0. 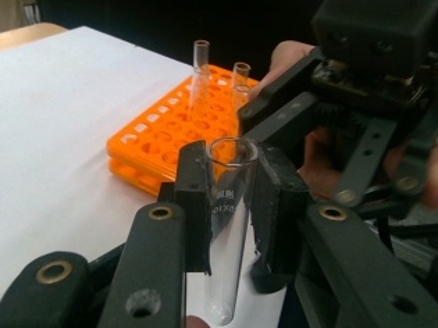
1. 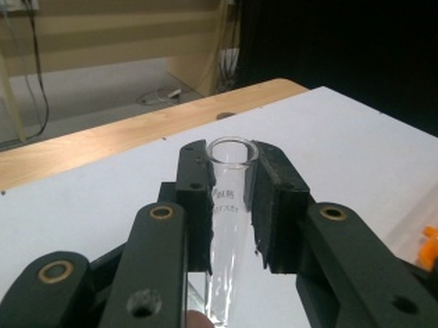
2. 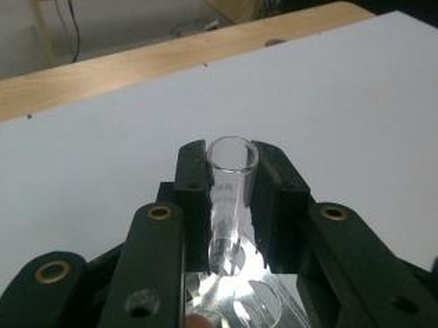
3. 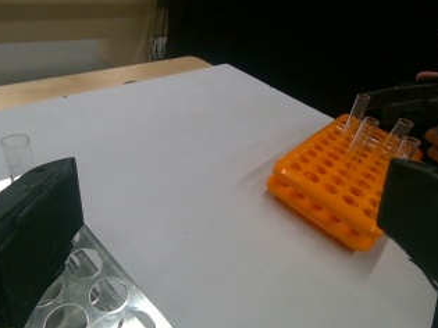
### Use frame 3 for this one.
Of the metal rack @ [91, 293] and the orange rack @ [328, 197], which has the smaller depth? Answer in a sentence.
The metal rack @ [91, 293] and the orange rack @ [328, 197] differ in depth, and the closer of them is the metal rack.

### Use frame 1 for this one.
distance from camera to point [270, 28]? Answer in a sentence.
Relative to the camera, point [270, 28] sits at a depth of 134.4 centimeters.

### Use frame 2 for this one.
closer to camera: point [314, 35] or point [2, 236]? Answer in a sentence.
Between point [314, 35] and point [2, 236], the lens is nearest to point [2, 236].

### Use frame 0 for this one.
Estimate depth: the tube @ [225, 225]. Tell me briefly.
The tube @ [225, 225] appears at a camera distance of 9.7 centimeters.

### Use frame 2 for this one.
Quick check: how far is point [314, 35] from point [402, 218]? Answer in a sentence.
Measured in 3D, the distance from point [314, 35] to point [402, 218] is 30.5 centimeters.

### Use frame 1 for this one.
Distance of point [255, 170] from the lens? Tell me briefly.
The camera sees point [255, 170] at a depth of 9.5 centimeters.

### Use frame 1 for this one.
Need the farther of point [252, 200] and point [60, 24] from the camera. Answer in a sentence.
Of point [252, 200] and point [60, 24], the camera is farther from point [60, 24].

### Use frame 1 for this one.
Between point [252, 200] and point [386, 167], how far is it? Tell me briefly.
The 3D distance between point [386, 167] and point [252, 200] comes to 40.2 centimeters.

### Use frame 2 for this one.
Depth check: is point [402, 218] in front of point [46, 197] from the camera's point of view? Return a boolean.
False

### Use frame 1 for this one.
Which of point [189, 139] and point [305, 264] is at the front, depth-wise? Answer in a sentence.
Point [189, 139] and point [305, 264] differ in depth, and the closer of them is point [305, 264].

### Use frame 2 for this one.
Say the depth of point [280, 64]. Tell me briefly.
Along the camera's viewing axis, point [280, 64] is 38.2 centimeters out.

